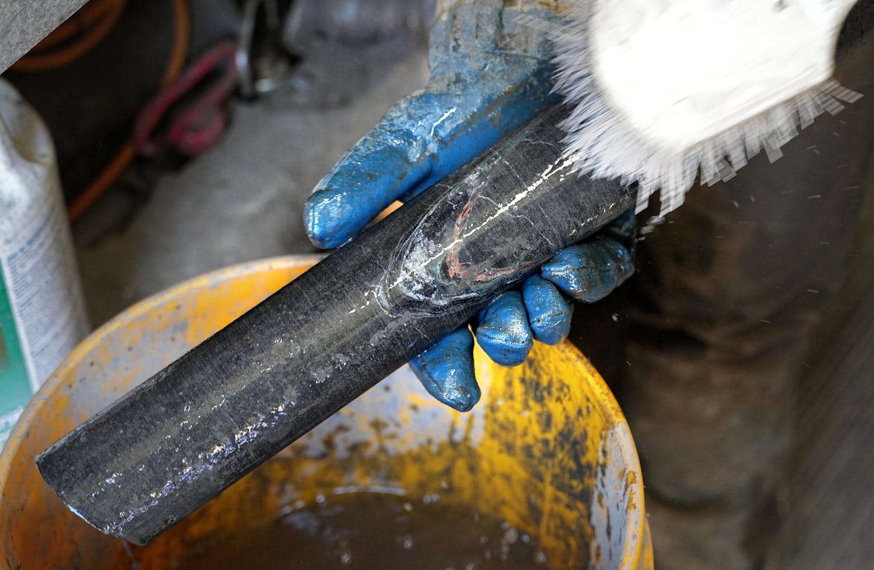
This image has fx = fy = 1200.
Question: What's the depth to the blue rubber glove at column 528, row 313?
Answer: 47.8 cm

